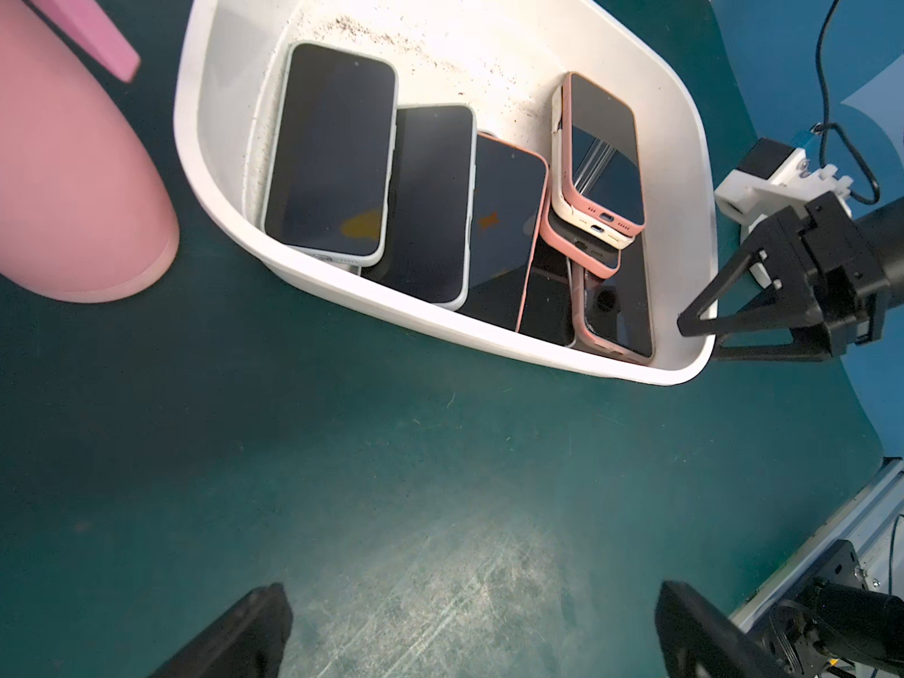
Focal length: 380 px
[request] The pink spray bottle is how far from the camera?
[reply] 13.6 cm
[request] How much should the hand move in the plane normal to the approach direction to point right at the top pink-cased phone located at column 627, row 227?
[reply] 12.0 cm right, then 4.2 cm up
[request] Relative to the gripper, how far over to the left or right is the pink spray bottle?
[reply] 15.2 cm left
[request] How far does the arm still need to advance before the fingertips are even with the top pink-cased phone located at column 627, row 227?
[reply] 25.2 cm
